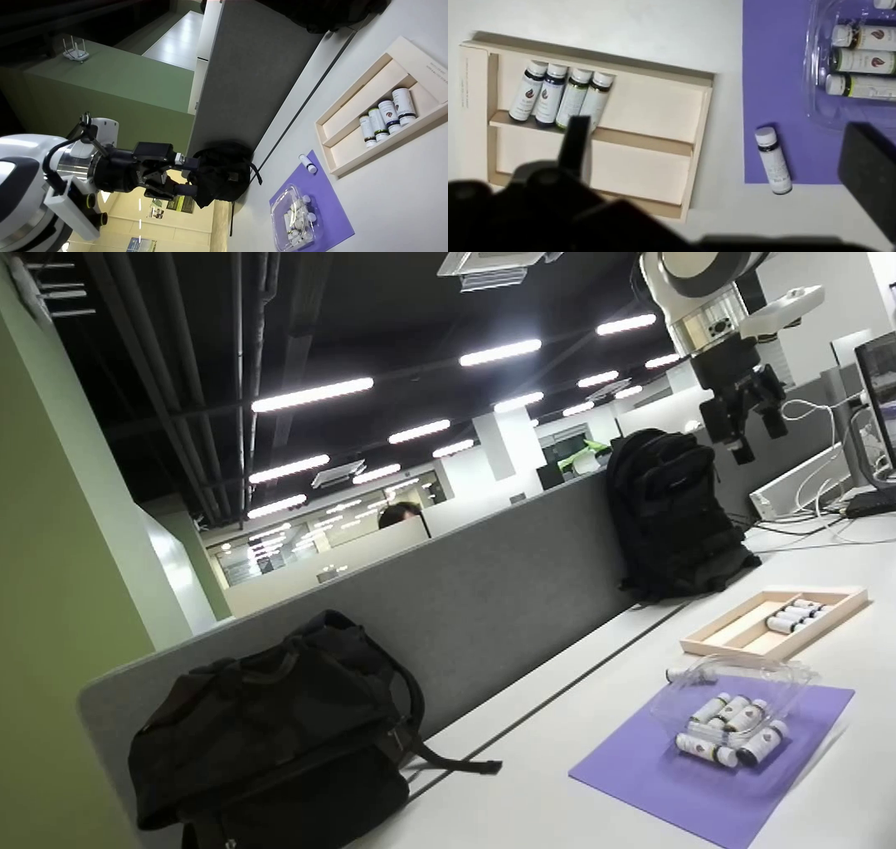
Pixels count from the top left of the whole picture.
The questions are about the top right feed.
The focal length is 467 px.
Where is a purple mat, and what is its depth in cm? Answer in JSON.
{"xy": [769, 42], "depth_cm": 50.2}
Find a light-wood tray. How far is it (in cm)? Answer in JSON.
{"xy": [641, 140], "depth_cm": 55.0}
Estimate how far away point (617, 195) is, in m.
0.590
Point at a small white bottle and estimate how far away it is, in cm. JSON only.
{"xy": [774, 163], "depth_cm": 52.3}
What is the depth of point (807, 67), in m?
0.504
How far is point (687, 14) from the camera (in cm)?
50.5
